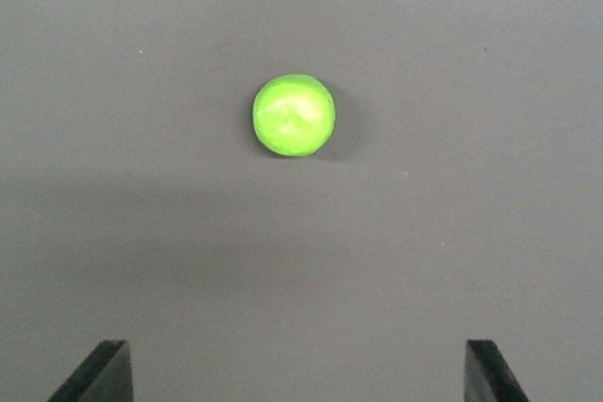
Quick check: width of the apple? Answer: 7.8 centimeters
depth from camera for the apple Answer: 51.3 centimeters
